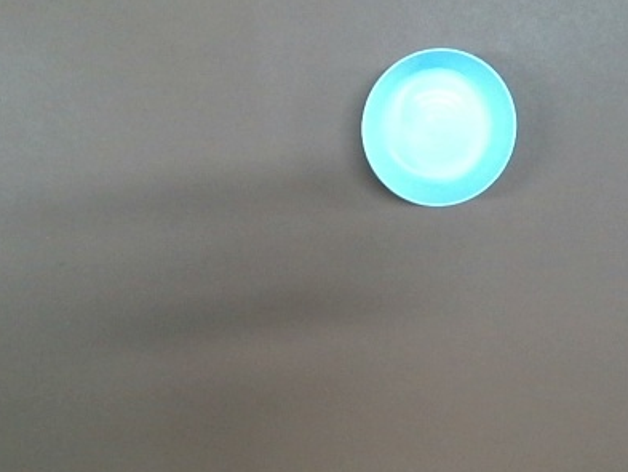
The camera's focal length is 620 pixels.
The distance between the camera and the blue bowl at (438,125) comes out to 0.513 m.
In camera coordinates, pixel (181,440) has a depth of 0.618 m.
Looking through the camera, pixel (82,378) is about 0.617 m away.
The blue bowl at (438,125) lies at a distance from pixel (321,21) of about 0.126 m.
The depth of pixel (93,37) is 0.543 m.
Comparing pixel (154,429) and pixel (321,21), the smaller distance from the camera belongs to pixel (321,21).
The direct distance between pixel (154,429) and pixel (93,37) works out to 0.363 m.
A string stretched from pixel (82,378) to pixel (181,440) would measure 0.113 m.
